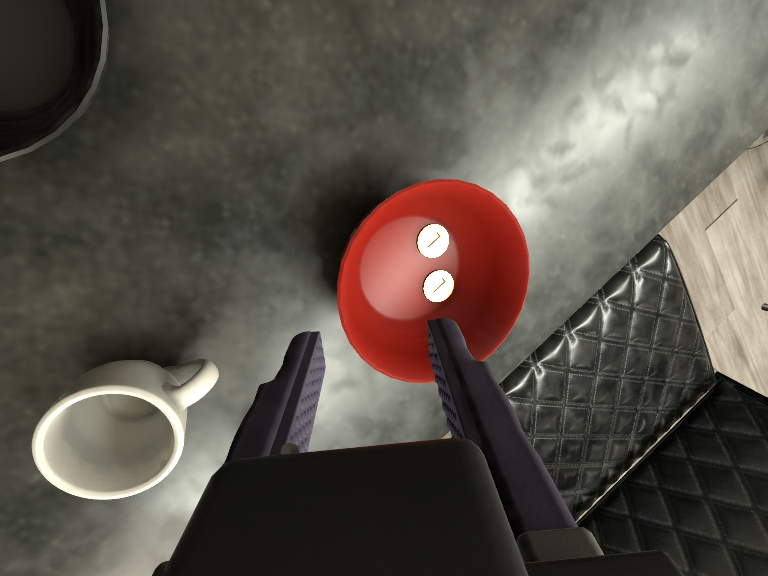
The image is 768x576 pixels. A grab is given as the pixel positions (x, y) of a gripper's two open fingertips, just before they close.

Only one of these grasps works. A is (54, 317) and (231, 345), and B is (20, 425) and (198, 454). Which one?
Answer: B

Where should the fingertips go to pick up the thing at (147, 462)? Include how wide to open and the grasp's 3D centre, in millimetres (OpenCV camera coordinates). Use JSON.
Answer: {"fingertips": [[33, 406], [206, 428]], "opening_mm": 82, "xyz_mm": [-139, 70, 225]}

